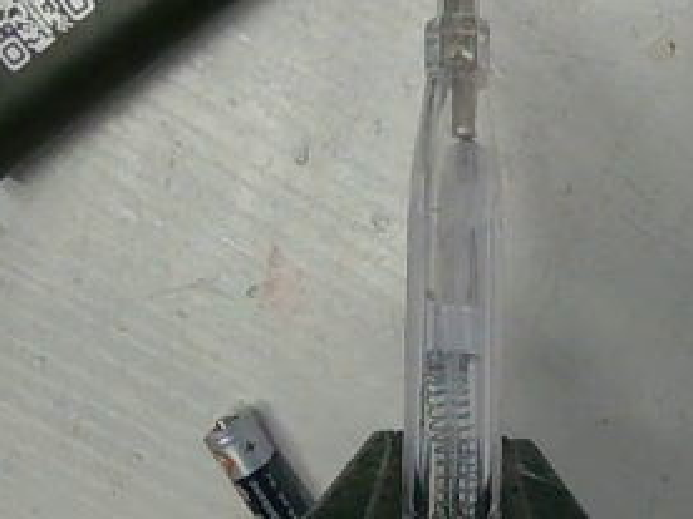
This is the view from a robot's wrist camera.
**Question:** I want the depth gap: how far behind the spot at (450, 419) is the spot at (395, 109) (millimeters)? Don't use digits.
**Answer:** Forty-five millimetres.

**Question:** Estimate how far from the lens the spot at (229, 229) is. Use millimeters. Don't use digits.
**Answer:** One hundred eighty millimetres.

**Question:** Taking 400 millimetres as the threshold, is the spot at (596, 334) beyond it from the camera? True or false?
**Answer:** False.

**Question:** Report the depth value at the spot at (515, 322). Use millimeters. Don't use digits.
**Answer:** One hundred seventy millimetres.

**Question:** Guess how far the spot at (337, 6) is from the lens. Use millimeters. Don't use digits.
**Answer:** One hundred sixty-six millimetres.

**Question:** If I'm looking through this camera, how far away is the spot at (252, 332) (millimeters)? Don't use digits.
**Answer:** One hundred eighty-three millimetres.

